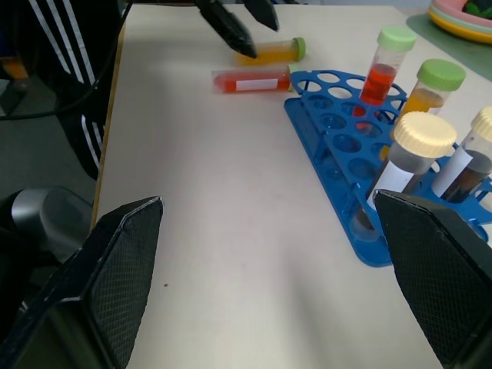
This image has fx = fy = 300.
<question>Suppose the gripper picks items starting from the bottom of the frame and working up. Which of the cream cap at pixel (423, 134) or the green cap at pixel (441, 74) does it pick second?
[A] the green cap
[B] the cream cap</question>
<answer>[A]</answer>
<question>Suppose the image is a map with north at the top. Is the cream cap at pixel (423, 134) north of the green cap at pixel (441, 74)?
[A] no
[B] yes</question>
<answer>[A]</answer>
